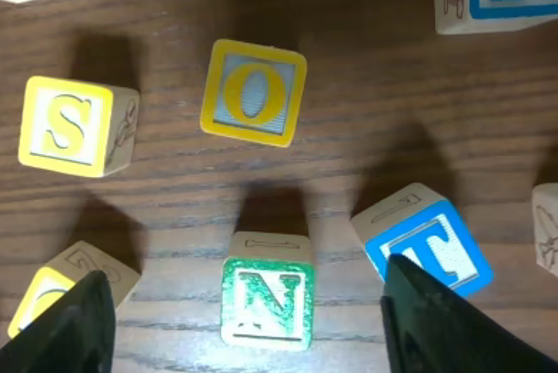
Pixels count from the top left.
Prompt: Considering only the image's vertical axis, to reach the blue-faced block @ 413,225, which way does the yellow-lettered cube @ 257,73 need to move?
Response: Down.

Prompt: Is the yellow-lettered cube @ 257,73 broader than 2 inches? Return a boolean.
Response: False

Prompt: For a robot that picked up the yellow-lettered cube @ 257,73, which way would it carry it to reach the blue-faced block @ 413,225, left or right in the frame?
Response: Right.

